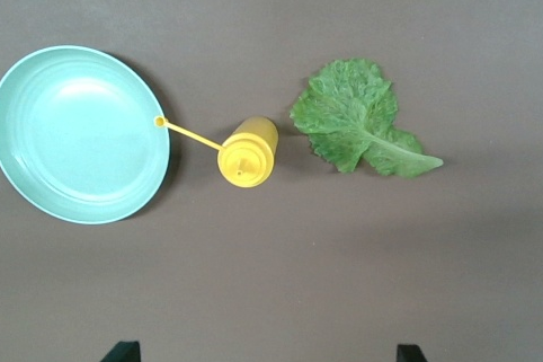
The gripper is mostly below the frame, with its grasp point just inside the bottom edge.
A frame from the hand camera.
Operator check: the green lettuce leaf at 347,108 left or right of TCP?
right
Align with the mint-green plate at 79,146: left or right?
left
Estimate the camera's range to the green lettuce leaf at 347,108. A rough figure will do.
0.48 meters
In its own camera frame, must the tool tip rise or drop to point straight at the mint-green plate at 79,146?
up
